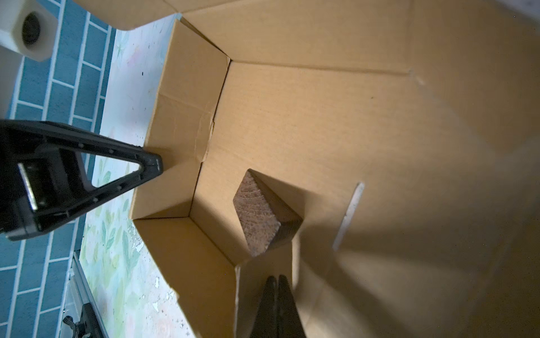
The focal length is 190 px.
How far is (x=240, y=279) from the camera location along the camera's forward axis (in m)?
0.075

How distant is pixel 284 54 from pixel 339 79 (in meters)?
0.041

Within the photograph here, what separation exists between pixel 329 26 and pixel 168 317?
0.278m

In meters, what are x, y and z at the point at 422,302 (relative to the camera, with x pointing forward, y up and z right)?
(0.083, -0.051, 0.065)

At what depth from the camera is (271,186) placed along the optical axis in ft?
0.442

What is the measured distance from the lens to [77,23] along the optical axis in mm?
455

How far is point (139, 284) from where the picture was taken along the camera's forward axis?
0.258 metres

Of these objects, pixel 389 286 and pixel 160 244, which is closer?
pixel 389 286

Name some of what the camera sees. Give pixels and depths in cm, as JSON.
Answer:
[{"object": "small dark brown block", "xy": [263, 216], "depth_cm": 11.2}]

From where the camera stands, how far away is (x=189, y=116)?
0.166 m

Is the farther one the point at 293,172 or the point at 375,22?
the point at 293,172

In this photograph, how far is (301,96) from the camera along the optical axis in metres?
0.124

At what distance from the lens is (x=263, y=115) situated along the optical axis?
14.5 cm

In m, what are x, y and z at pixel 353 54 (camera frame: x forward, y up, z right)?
(0.095, 0.057, 0.039)

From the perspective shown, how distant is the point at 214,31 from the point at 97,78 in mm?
569

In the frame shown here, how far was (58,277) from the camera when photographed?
49.4cm

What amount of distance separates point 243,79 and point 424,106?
0.131 m

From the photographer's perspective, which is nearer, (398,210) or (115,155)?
(398,210)
